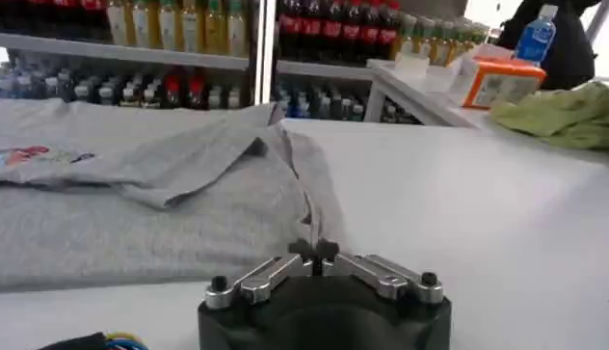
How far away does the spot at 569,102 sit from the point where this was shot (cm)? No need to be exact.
51
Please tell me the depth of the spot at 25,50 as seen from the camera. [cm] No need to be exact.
100
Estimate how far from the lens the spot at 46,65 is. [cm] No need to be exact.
104
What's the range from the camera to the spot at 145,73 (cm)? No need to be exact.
111
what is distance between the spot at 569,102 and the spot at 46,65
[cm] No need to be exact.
139
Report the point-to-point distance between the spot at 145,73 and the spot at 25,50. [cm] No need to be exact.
34
